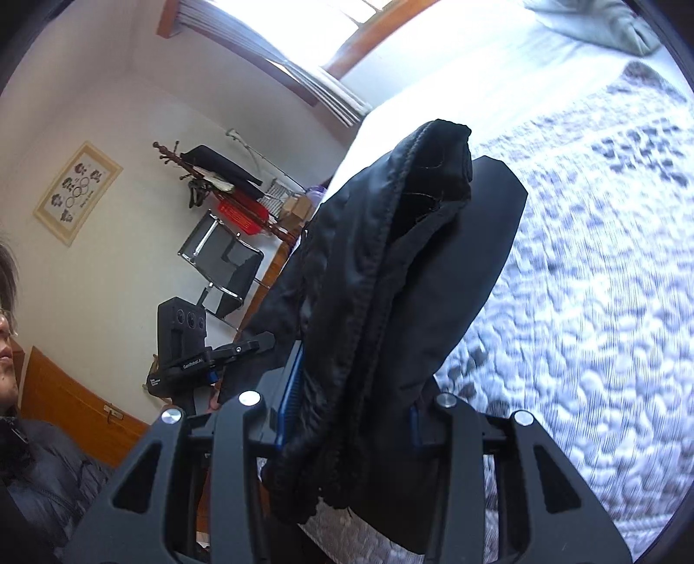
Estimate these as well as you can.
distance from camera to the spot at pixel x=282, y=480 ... 7.5 centimetres
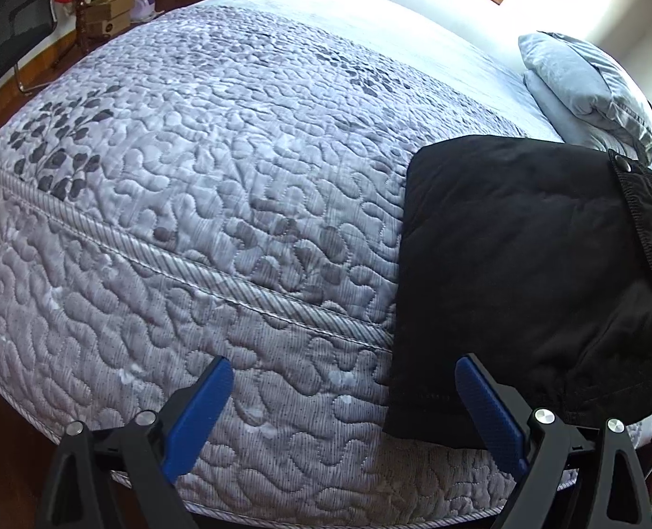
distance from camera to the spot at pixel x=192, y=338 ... 17.2 centimetres
